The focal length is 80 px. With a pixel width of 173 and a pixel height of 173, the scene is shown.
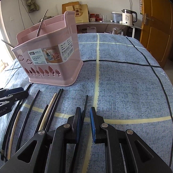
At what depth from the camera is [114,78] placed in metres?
0.162

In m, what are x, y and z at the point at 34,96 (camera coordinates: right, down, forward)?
(-0.114, 0.021, 0.154)

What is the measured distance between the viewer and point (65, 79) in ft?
0.522

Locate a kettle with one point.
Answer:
(129,16)

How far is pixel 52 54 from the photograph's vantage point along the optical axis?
115mm

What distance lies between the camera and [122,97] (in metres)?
0.132

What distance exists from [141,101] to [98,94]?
0.083 meters

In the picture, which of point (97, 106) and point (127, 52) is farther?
point (127, 52)

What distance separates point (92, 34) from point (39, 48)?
36.7 centimetres

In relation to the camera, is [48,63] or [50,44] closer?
[50,44]

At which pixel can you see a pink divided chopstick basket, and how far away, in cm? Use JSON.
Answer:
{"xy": [50, 56], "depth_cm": 11.8}

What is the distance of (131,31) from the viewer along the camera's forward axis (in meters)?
0.867

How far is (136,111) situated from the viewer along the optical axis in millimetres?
112

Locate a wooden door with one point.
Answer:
[156,30]

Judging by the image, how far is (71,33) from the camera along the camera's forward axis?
127 mm

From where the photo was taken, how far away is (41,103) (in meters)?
0.142

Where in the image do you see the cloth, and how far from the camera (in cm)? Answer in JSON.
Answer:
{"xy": [125, 80], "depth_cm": 15.7}

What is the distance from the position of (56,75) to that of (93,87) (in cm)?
7.7

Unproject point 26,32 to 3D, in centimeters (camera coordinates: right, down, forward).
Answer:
(-16.2, -15.1, 14.0)

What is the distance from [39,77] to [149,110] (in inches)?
9.43

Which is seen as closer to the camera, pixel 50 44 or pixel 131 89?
pixel 50 44
